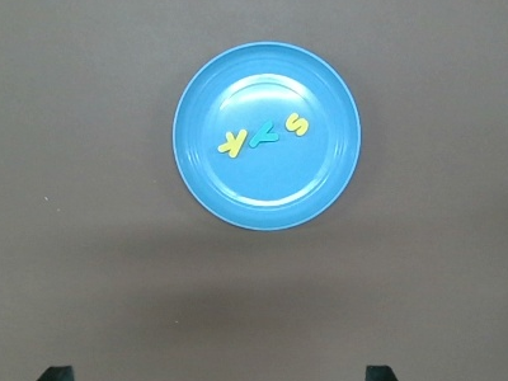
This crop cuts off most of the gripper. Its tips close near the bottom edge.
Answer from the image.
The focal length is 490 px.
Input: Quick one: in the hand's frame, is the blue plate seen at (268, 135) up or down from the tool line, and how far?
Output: up by 9.0 cm
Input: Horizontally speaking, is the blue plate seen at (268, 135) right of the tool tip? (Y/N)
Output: Y
